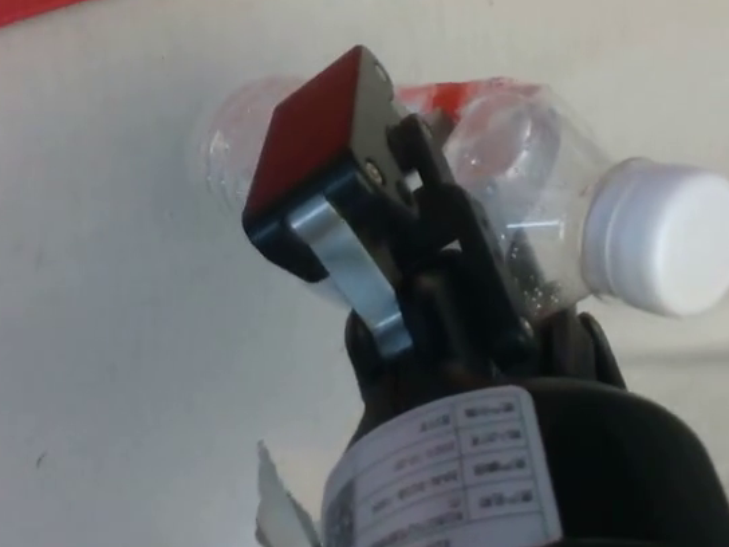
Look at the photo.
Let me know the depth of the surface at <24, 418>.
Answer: 0.552 meters
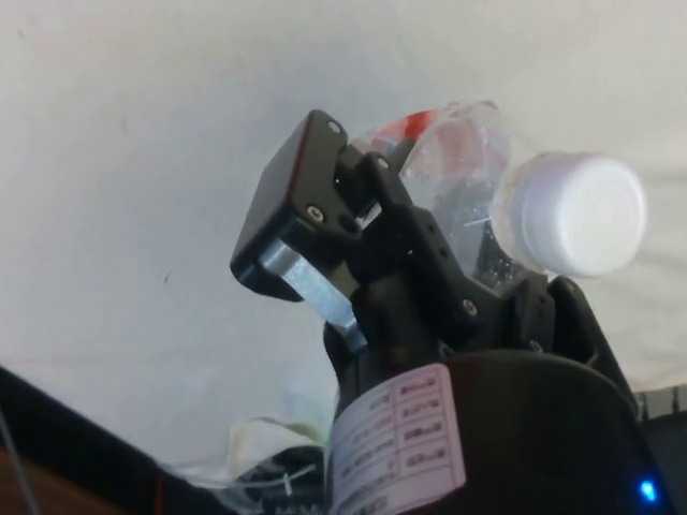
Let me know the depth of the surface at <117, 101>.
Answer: 0.456 meters
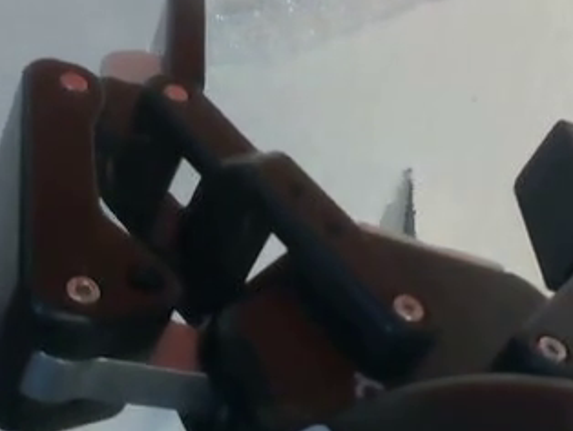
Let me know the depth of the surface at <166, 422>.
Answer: 0.674 meters
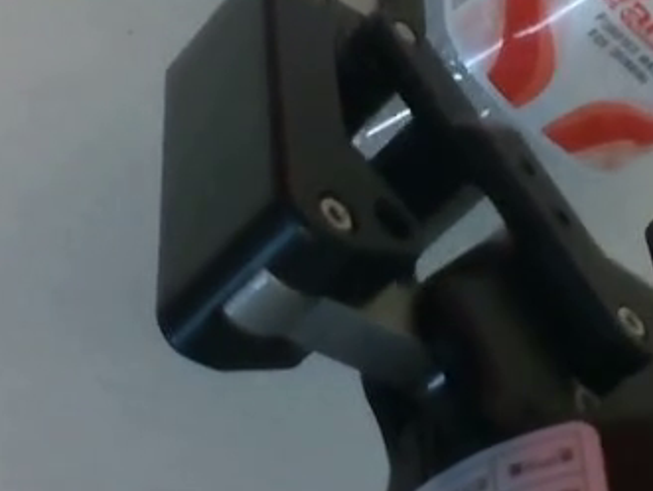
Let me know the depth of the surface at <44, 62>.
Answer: 0.351 meters
